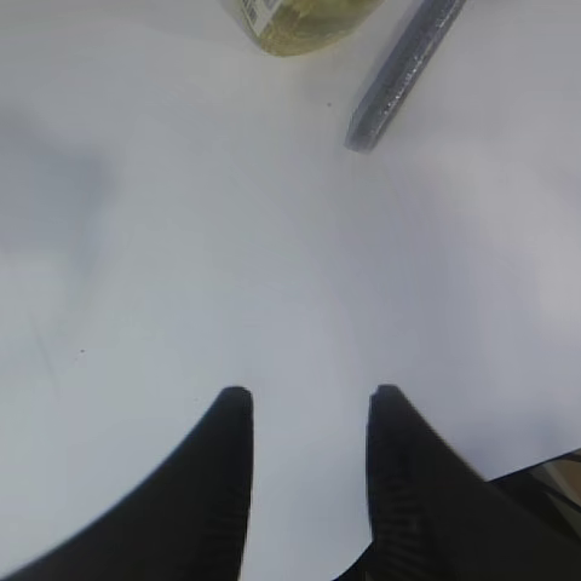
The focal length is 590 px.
Operator: Sideways distance, fingertips to the oil bottle near [288, 27]?
Robot: It comes to 0.9cm to the left.
Operator: Report the distance the oil bottle near [288, 27] lies ahead of the fingertips along the gripper's heading.
Robot: 18.8cm along the approach axis.
Operator: Per the end effector's camera, does it need to go up or down to point at the oil bottle near [288, 27]?
Robot: Go up to aim at the oil bottle near [288, 27].
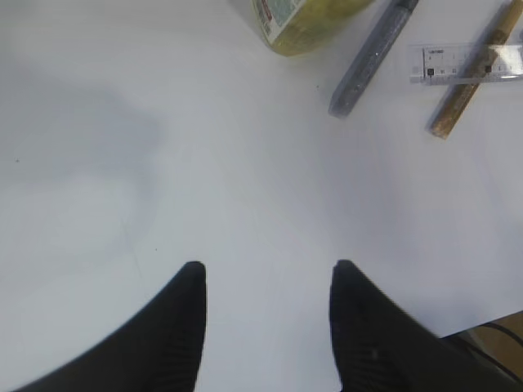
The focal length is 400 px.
Operator: Sideways distance, fingertips to the silver glue pen near [358, 77]?
Robot: It comes to 7.1cm to the right.
Operator: Report the distance the silver glue pen near [358, 77] lies ahead of the fingertips along the gripper's heading.
Robot: 22.1cm along the approach axis.
Operator: Per the end effector's camera, does it need to go up or down to point at the silver glue pen near [358, 77]?
Robot: Go up to aim at the silver glue pen near [358, 77].
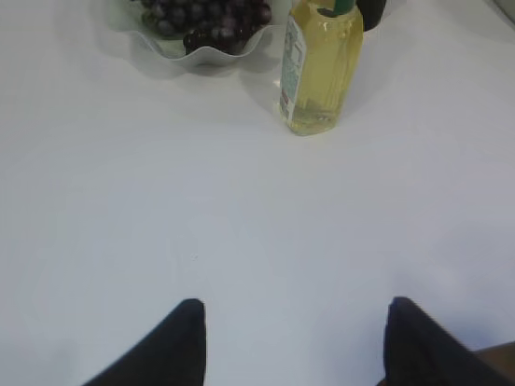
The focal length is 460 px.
Operator: Sideways distance, fingertips to the oil bottle near [326, 28]?
Robot: It comes to 2.8cm to the right.
Operator: Report the distance the oil bottle near [326, 28] lies ahead of the fingertips along the gripper's heading.
Robot: 31.9cm along the approach axis.
Operator: Per the end effector's camera, does it need to go up or down to point at the oil bottle near [326, 28]?
Robot: Go up to aim at the oil bottle near [326, 28].
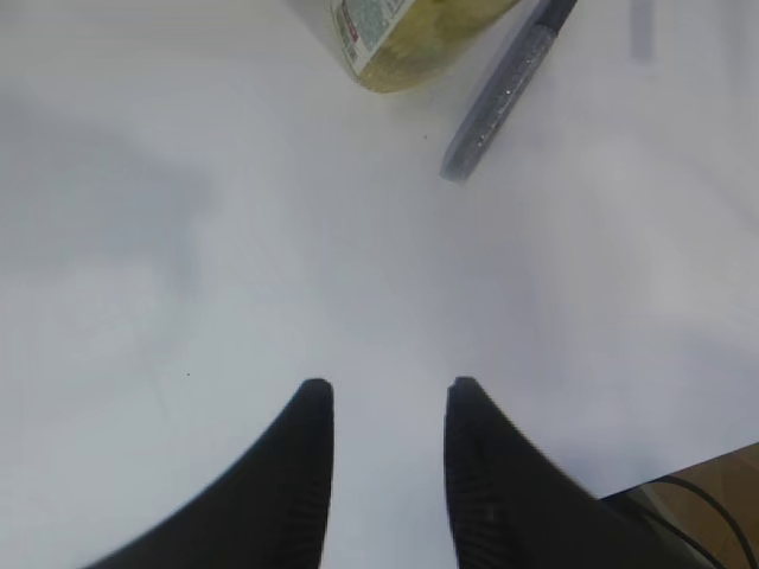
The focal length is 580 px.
Operator: Sideways distance, fingertips to the silver glue pen near [496, 101]?
Robot: It comes to 6.0cm to the right.
Operator: Report the distance the silver glue pen near [496, 101] lies ahead of the fingertips along the gripper's heading.
Robot: 23.0cm along the approach axis.
Operator: Per the end effector's camera, does it need to go up or down to point at the silver glue pen near [496, 101]?
Robot: Go up to aim at the silver glue pen near [496, 101].
